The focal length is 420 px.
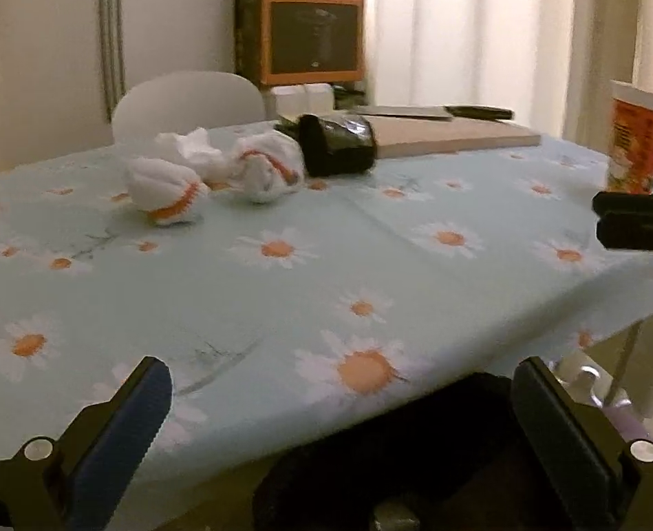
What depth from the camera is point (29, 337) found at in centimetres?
21.1

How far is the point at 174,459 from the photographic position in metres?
0.16

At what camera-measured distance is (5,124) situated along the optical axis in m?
0.82

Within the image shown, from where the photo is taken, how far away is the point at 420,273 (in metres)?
0.28

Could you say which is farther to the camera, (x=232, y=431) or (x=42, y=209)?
(x=42, y=209)

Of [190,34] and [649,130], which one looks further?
[190,34]

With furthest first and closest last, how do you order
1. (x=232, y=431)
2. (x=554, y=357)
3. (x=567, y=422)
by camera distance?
(x=554, y=357), (x=232, y=431), (x=567, y=422)

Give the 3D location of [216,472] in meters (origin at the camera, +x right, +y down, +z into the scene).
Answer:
(-0.049, 0.092, 0.169)

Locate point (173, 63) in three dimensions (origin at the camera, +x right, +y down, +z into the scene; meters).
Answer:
(-0.597, -0.770, 1.433)

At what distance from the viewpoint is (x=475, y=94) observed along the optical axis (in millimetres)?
1145

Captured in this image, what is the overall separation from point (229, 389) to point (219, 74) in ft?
3.42

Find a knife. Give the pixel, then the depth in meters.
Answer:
(478, 112), 0.679 meters

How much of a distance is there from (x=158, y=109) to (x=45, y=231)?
2.460ft

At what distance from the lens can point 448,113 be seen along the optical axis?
2.247 ft

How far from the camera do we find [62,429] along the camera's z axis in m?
0.16

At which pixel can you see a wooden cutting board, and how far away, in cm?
(451,135), 56.0 cm

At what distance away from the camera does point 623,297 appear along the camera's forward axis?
0.29 m

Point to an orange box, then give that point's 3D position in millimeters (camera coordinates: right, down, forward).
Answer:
[313, 14], at (-53, -905, 1350)

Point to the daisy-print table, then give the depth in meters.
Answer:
(272, 290), 0.264 meters

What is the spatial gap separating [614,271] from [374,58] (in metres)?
1.47

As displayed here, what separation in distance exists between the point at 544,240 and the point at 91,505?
35.2cm

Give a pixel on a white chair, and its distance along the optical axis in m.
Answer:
(189, 97), 0.998 m
